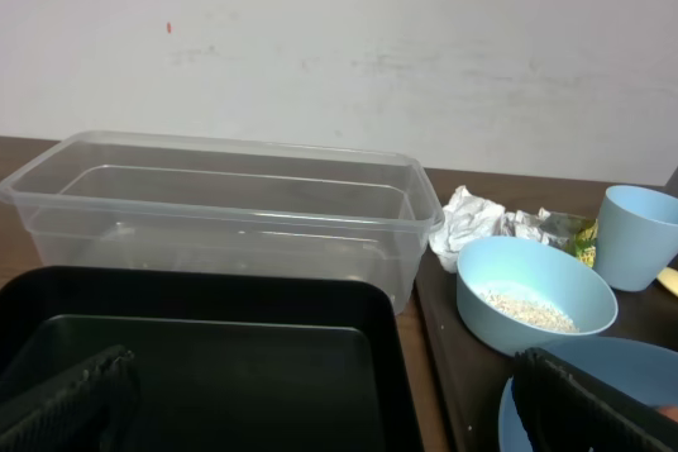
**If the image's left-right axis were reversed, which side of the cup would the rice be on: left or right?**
right

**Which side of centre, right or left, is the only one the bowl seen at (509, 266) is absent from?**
left

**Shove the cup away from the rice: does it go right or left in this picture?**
right

